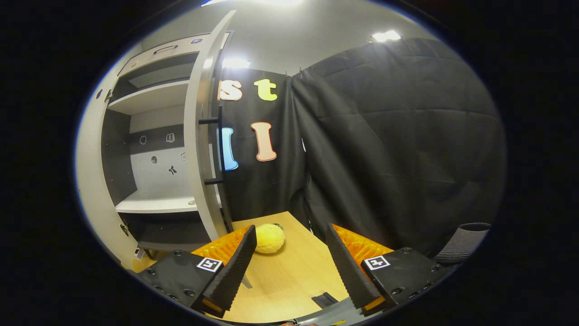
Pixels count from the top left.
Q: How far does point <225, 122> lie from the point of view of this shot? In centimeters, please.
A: It's about 82.7 cm away.
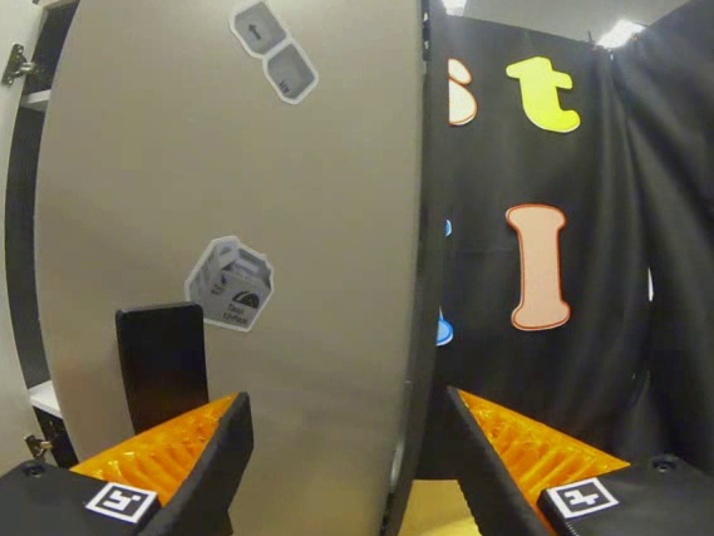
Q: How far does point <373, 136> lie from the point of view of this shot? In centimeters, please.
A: It's about 26.2 cm away.
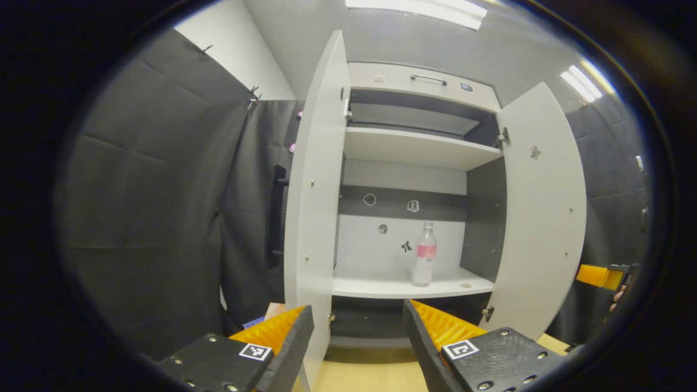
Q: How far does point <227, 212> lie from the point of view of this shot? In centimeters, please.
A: It's about 87.2 cm away.
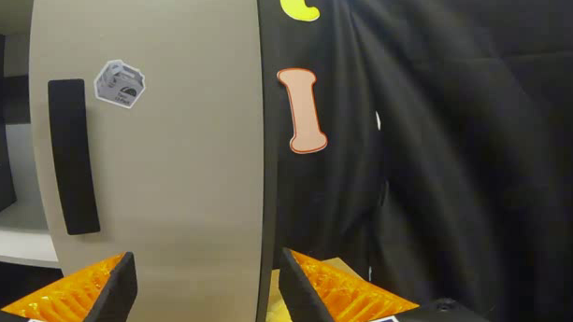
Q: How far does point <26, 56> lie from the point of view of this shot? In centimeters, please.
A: It's about 44.0 cm away.
